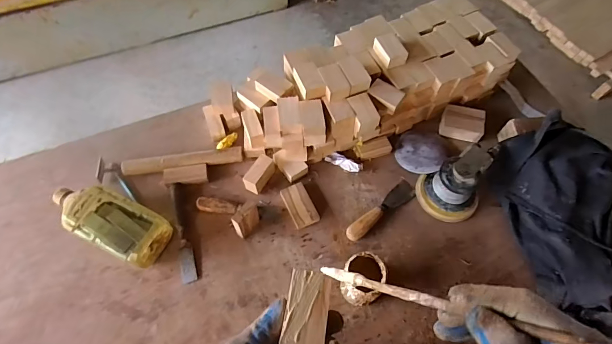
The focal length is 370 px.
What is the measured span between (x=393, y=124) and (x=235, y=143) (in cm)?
32.2

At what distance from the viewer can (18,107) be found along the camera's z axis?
162.2 cm

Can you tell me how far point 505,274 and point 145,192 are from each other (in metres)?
0.669

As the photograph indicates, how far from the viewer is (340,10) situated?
1.973m

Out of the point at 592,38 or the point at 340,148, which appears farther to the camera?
the point at 592,38

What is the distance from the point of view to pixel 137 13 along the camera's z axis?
68.46 inches

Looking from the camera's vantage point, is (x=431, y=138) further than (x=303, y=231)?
Yes

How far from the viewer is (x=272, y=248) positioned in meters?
0.661

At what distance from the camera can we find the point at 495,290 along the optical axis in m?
0.289

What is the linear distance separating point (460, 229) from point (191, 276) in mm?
489

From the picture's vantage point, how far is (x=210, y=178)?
716mm

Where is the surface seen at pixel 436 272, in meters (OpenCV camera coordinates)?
(0.232, 0.178, 0.653)

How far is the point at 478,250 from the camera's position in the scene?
660mm

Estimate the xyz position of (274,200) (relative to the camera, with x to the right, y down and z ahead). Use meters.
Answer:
(-0.060, 0.055, 0.701)

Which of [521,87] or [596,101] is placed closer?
[521,87]

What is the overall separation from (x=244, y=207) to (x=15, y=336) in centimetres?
41.2

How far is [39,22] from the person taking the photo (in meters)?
1.545

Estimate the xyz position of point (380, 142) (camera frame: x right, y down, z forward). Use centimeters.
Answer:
(15.0, -6.1, 74.8)

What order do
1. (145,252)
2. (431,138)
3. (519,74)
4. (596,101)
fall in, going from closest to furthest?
(145,252) < (431,138) < (519,74) < (596,101)

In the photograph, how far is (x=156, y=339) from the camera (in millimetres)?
589

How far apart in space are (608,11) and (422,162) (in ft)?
5.683

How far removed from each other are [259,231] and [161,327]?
8.67 inches

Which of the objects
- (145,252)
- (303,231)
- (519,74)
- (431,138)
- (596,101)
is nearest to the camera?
(145,252)
